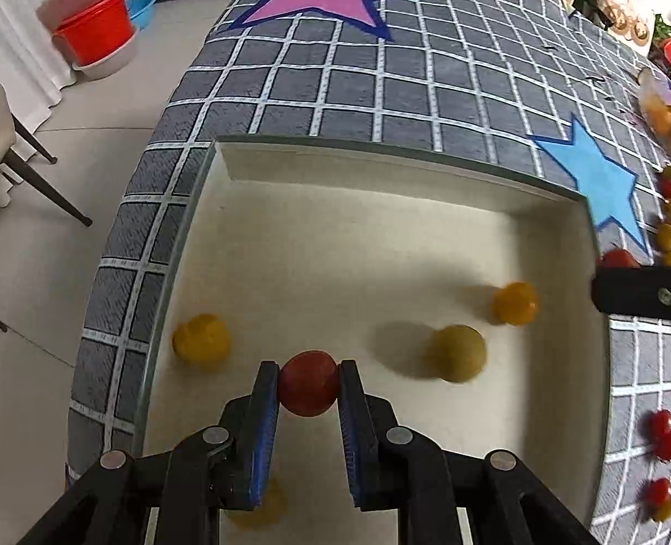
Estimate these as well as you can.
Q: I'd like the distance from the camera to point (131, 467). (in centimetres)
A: About 6.0cm
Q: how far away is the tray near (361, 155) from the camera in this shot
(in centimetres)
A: About 16.3cm
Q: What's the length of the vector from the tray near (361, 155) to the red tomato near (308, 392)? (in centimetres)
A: About 11.5cm
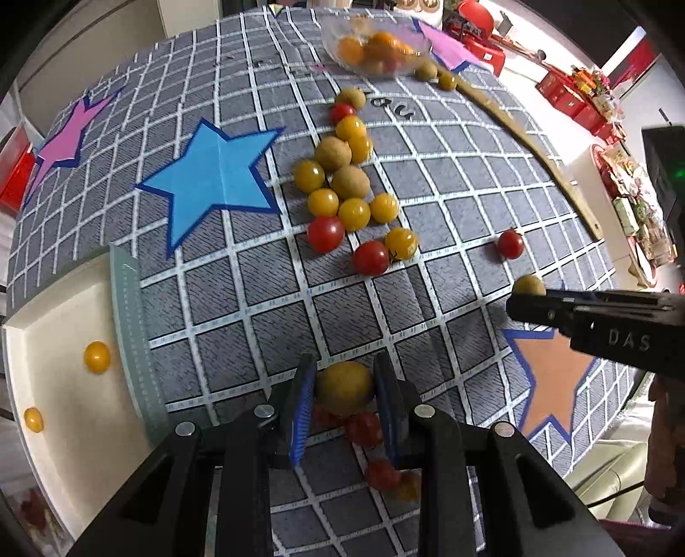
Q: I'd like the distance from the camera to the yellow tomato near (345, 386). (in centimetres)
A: About 10.6cm
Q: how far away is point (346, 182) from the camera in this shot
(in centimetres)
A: About 16.2cm
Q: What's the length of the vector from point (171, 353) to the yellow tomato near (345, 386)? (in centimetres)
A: About 11.7cm
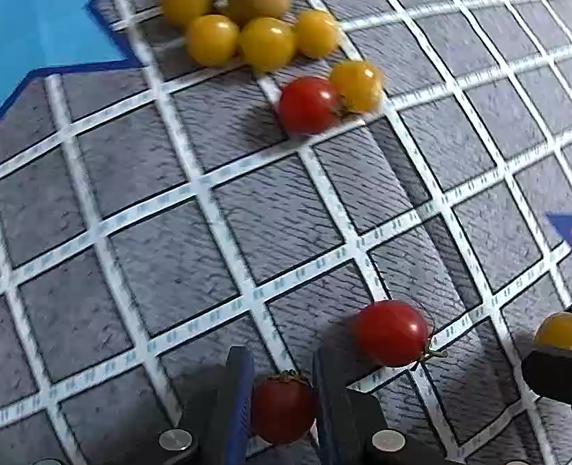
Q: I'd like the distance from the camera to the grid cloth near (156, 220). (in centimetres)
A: About 14.0cm
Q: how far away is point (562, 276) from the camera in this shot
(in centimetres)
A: About 15.6cm
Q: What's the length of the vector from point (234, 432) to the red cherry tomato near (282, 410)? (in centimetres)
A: About 3.2cm
